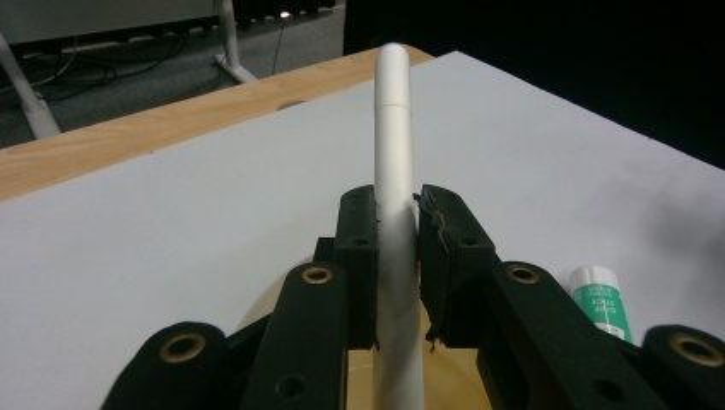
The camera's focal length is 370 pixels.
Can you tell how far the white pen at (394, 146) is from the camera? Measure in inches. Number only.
3.8
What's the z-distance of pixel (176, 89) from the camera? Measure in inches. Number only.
61.2
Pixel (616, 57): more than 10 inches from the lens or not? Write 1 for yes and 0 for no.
1
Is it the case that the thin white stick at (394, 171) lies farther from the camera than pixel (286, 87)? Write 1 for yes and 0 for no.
0
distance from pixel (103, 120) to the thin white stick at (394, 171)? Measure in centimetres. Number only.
161.6
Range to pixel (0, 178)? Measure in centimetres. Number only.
27.5
